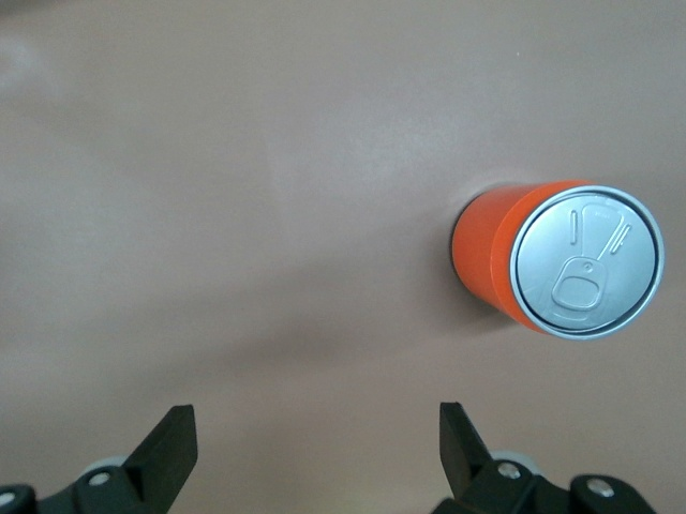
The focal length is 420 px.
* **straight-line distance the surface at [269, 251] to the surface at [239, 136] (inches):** 6.9
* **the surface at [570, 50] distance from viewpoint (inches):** 23.5
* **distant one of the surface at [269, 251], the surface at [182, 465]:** surface at [269, 251]
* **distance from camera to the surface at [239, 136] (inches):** 24.0
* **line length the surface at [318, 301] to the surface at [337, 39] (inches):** 15.3
